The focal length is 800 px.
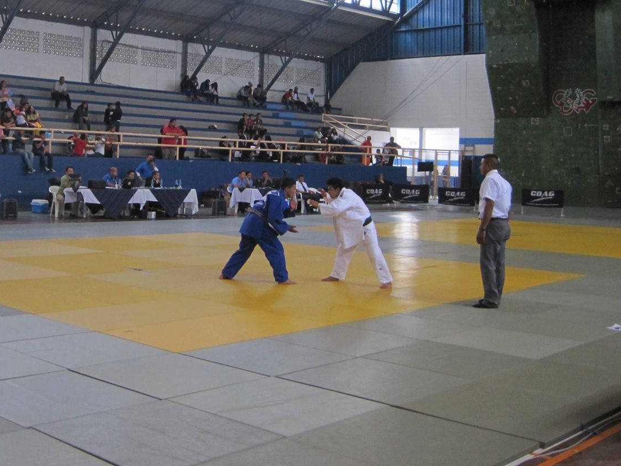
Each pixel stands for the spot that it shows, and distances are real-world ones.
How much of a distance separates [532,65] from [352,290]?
24286 millimetres

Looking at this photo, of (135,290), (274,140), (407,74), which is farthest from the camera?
(407,74)

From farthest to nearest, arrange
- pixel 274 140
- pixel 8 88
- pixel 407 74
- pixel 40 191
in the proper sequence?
pixel 407 74 > pixel 274 140 > pixel 8 88 > pixel 40 191

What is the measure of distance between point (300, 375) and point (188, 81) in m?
35.3

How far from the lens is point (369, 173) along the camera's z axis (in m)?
36.6

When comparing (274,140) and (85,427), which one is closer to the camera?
(85,427)

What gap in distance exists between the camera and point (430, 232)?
2169 cm

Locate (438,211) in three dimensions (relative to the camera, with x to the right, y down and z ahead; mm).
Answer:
(4990, -828, 31024)

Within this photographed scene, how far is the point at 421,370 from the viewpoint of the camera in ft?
23.6

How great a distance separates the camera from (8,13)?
34.2 metres

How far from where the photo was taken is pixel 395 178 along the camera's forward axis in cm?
3804

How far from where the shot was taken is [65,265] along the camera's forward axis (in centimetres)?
1365

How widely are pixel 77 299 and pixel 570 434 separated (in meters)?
7.00

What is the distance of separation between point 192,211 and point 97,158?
4.01 meters

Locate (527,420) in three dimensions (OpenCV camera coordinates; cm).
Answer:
(156, 135, 572)

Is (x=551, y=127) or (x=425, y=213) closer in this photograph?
(x=425, y=213)

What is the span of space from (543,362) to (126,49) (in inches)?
1396

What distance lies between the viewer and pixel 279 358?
752 cm

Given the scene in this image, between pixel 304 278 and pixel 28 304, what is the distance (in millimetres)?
4444

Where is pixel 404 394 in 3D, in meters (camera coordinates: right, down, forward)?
(0.75, 1.29, 6.36)

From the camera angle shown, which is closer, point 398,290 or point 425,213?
point 398,290

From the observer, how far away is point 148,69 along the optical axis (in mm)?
40507

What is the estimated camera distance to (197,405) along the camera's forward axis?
19.5 feet
